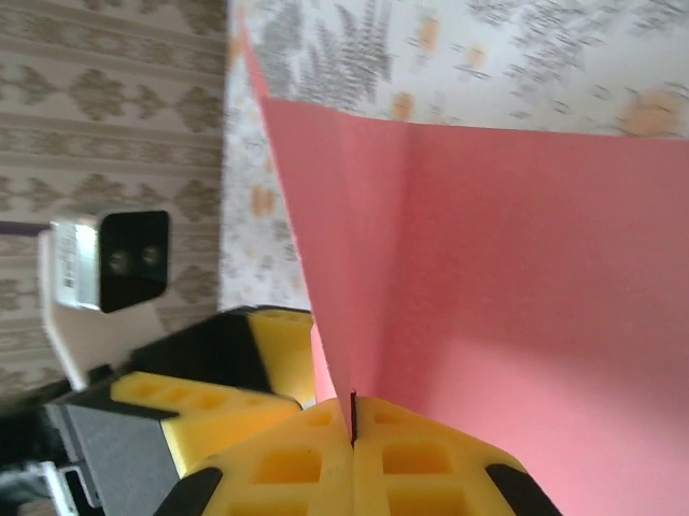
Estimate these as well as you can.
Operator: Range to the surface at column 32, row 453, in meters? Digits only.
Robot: 0.182
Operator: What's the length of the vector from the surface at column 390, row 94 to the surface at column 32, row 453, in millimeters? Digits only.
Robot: 263
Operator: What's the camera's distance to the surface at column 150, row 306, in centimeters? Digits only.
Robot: 20.5
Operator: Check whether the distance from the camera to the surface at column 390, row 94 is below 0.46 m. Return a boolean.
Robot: True
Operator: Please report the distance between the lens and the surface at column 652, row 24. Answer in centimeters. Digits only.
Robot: 13.9
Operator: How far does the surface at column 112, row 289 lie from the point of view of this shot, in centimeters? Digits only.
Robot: 16.8
